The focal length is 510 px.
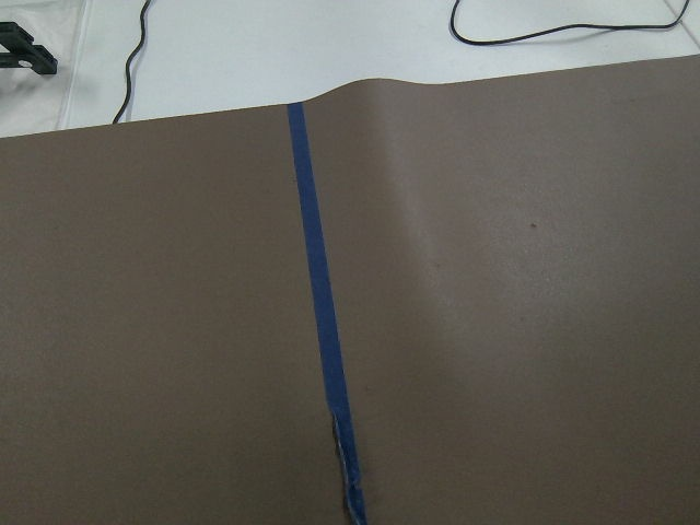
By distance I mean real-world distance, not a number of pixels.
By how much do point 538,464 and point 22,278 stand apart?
0.278 metres

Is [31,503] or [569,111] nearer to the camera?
[31,503]

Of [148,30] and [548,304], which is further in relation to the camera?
[148,30]

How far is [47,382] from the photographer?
247 mm

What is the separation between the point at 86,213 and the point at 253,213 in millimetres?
97

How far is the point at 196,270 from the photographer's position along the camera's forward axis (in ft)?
0.903

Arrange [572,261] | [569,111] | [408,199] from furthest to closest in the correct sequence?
[569,111] > [408,199] > [572,261]

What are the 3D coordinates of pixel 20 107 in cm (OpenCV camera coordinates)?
(-31.4, -15.0, 48.1)

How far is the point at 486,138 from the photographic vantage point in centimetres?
31.7

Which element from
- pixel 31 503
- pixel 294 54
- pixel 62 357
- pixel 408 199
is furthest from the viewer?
pixel 294 54

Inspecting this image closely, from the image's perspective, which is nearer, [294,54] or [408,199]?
[408,199]

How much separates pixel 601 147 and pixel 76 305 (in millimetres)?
316

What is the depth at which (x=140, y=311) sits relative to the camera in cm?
26.5

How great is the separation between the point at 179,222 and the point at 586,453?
238 mm

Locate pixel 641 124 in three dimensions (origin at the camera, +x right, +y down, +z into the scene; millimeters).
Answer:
(185, -90, 322)

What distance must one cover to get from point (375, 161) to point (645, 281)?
0.162m

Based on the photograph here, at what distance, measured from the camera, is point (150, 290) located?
0.887ft

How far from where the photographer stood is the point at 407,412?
0.777ft

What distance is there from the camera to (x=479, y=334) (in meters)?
0.255

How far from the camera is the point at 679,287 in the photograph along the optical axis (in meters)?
0.264

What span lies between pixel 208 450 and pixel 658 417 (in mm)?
206

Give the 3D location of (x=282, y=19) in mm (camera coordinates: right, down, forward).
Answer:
(-72, -261, 539)

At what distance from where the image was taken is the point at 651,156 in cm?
30.8
